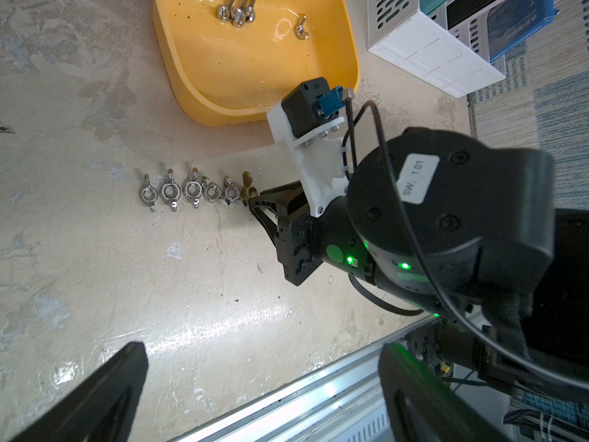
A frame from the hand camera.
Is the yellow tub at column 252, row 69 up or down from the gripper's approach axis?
Up.
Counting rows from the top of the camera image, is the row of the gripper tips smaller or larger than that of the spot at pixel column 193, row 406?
Smaller.
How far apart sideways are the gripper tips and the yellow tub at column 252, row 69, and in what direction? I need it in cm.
Left 1.8 centimeters.
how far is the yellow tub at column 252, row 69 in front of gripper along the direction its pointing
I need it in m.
About 0.297 meters.
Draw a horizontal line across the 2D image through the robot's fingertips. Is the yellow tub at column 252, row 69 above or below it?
Above.
